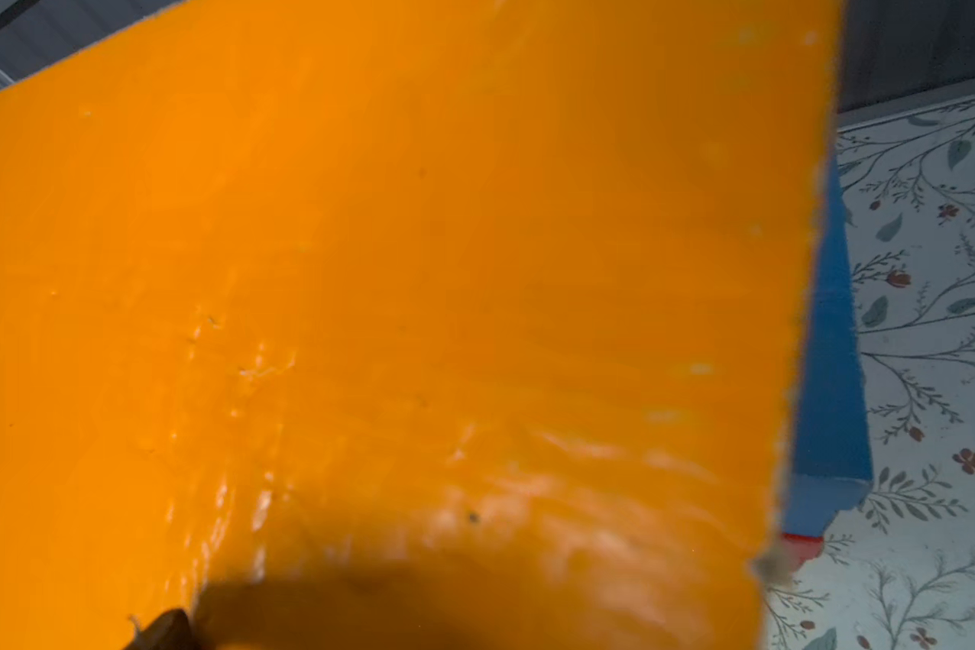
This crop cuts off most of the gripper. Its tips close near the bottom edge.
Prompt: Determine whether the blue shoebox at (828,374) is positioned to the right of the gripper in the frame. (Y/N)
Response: Y

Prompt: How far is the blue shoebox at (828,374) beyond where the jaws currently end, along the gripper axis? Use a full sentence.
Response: Projected onto the approach axis, the distance from the fingertips to the blue shoebox at (828,374) comes to 140 millimeters.

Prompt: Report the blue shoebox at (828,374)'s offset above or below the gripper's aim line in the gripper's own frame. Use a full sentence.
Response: In the gripper's own frame, the vertical correction needed to align with the blue shoebox at (828,374) is 25 millimeters down.

